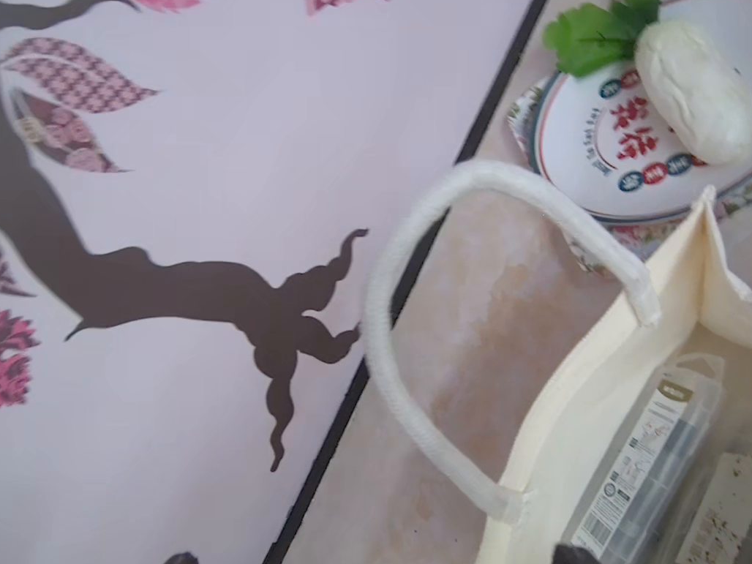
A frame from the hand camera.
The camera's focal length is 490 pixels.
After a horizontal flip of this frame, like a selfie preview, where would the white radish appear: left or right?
left
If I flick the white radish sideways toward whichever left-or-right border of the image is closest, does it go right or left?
right
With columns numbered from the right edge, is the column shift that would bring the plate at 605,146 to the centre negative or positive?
positive
